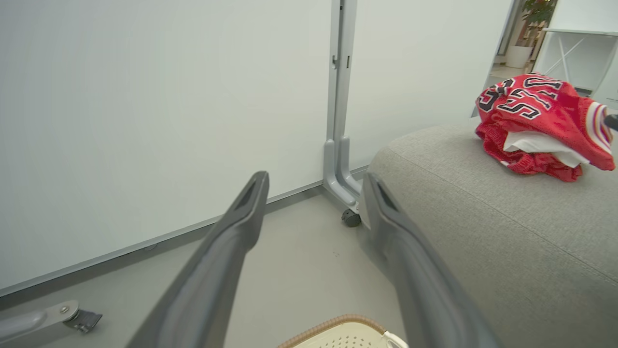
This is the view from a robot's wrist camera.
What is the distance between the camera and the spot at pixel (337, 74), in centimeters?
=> ~72.8 cm.
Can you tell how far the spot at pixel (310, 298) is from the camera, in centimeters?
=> ~57.5 cm.
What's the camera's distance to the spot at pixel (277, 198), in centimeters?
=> ~80.0 cm.
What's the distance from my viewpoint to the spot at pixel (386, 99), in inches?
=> ~34.5 in.
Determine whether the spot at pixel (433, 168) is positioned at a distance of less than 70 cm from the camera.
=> Yes.
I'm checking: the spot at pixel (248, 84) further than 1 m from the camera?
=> No.
